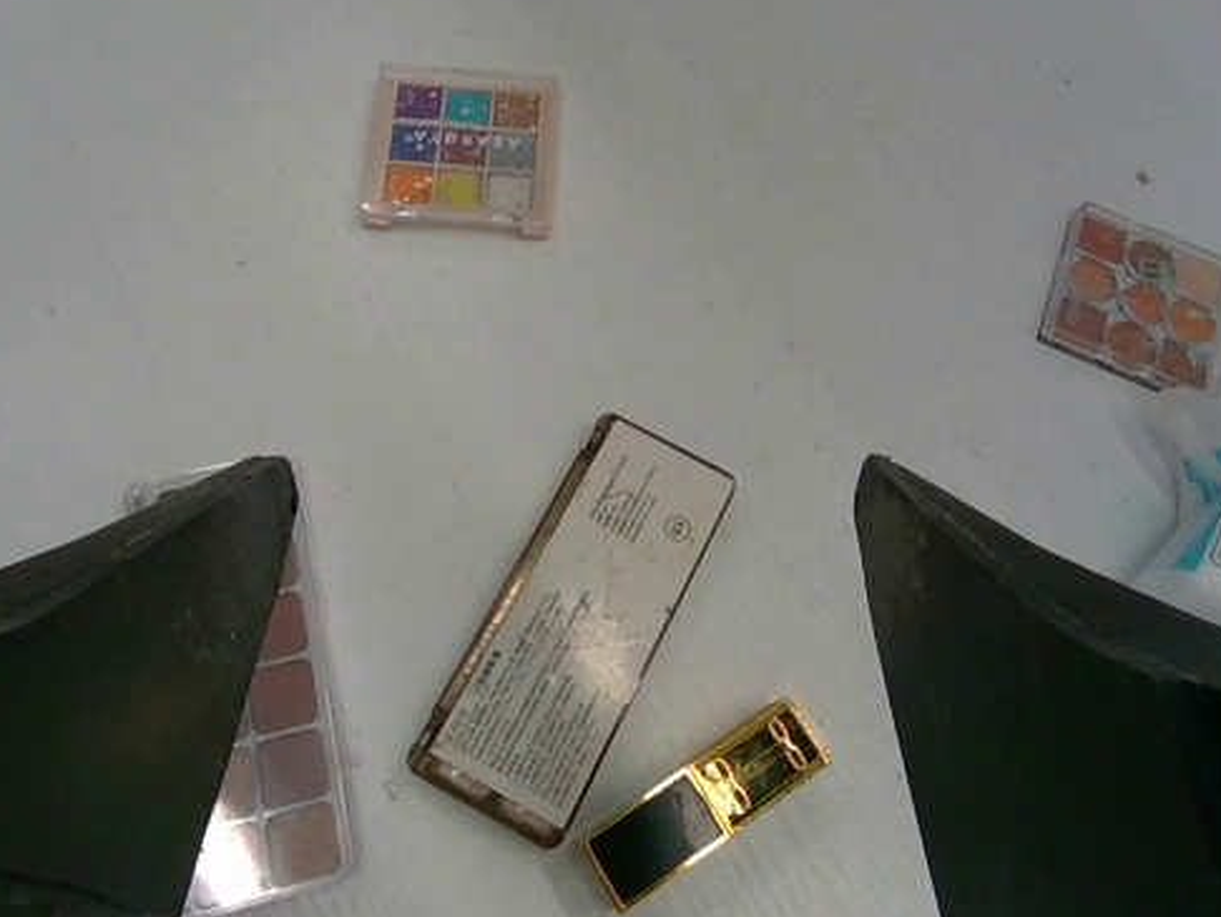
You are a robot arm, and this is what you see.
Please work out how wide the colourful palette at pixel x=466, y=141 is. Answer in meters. 0.072 m.
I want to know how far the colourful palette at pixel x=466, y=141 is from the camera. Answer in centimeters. 38.5 cm.
